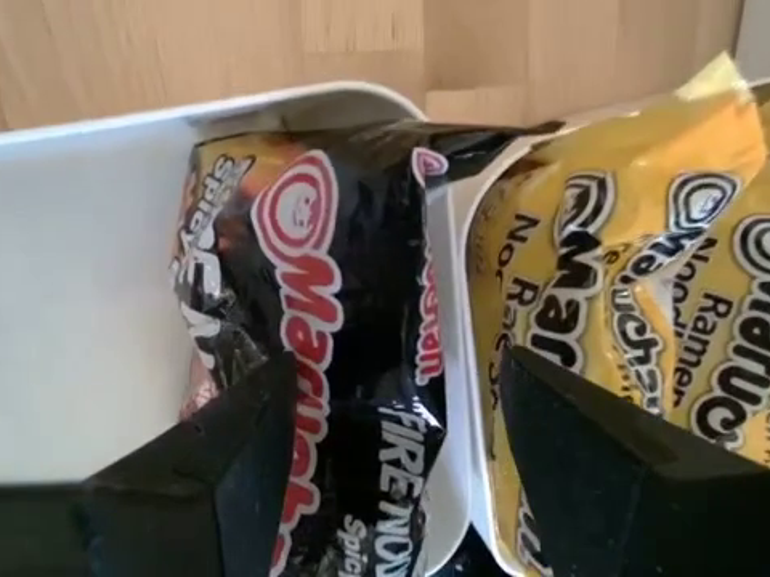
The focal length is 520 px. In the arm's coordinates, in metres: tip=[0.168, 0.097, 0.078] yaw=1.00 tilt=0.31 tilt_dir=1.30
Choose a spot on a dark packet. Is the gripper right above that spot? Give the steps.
Dark packet: pixel (334, 322)
Spot straight below the gripper: (396, 377)
Error right in the image ≈ -0.016 m
Error up in the image ≈ 0.015 m
Image right, in the arm's axes = (cos(yaw), sin(yaw)) = (cos(1.00), sin(1.00)) = (0.540, 0.841)
Image up, in the arm's axes = (-sin(yaw), cos(yaw)) = (-0.841, 0.540)
Move = error right × image right + error up × image up = -0.016 × (0.540, 0.841) + 0.015 × (-0.841, 0.540) = (-0.021, -0.005) m
Goal = tip + move = (0.168, 0.097) + (-0.021, -0.005) = (0.147, 0.092) m
Length of the move = √((-0.021)² + (-0.005)²) = 0.022 m
Lined up (within 0.02 m)? 0.022 ≥ 0.02, so no
